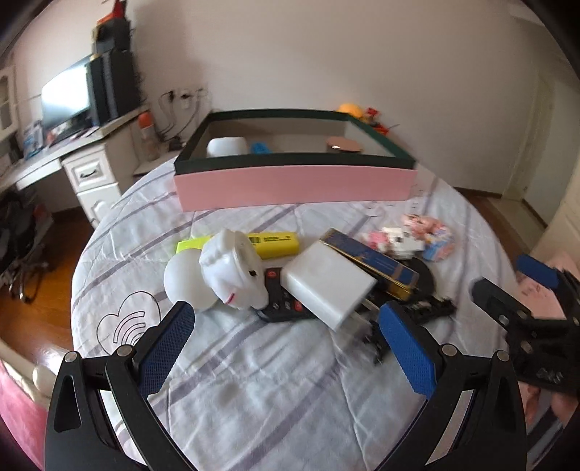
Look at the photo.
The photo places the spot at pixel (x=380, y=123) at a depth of 127.0cm.
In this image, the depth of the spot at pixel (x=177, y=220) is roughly 21.5cm.
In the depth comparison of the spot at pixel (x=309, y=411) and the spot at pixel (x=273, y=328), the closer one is the spot at pixel (x=309, y=411).
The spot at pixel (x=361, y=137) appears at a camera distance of 35.6cm.
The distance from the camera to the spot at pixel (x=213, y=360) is 11.9cm.
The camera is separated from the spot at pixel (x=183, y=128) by 111.7cm.
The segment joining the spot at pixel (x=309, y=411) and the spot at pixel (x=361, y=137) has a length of 39.8cm.
